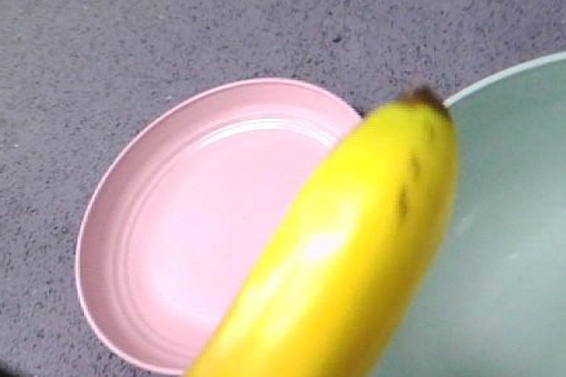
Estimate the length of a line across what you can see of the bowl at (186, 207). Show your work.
Physical span ~ 19.2 cm
Opposite edges: (100, 337), (278, 79)
Span in the image = sqrt((278 - 100)**2 + (337 - 79)**2) = 313 px
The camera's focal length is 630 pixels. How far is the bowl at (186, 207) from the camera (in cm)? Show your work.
Distance from the camera = focal length * physical span / span in the image = 630 * 19.2 / 313 = 38.6 cm
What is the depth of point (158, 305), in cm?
37.8
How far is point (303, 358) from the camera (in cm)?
14.2
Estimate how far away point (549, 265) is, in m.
0.296
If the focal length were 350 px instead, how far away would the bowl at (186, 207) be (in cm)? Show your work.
Distance from the camera = focal length * physical span / span in the image = 350 * 19.2 / 313 = 21.5 cm
